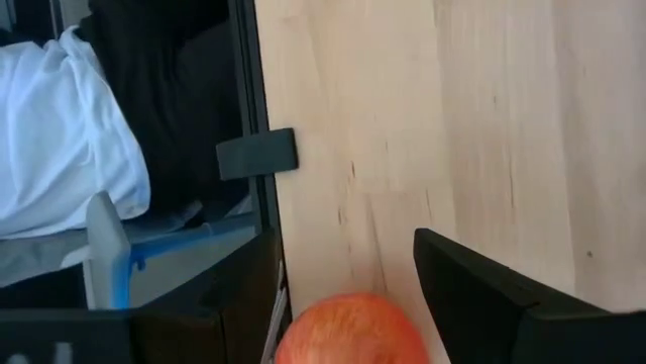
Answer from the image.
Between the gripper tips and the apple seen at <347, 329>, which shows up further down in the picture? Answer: the apple seen at <347, 329>
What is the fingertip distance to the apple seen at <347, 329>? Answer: 2 in
